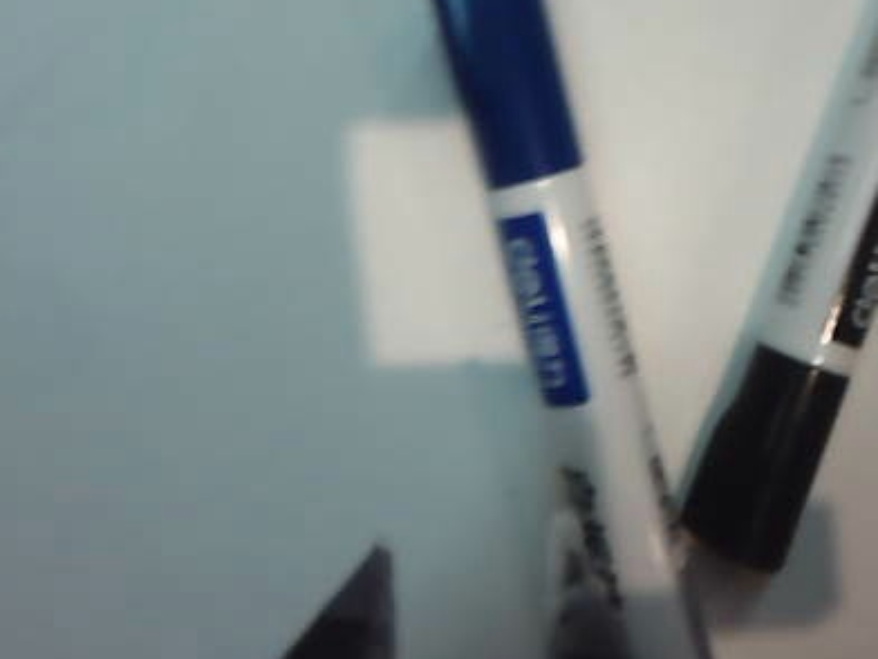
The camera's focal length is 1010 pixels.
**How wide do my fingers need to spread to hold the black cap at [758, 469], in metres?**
0.016 m, roughly.

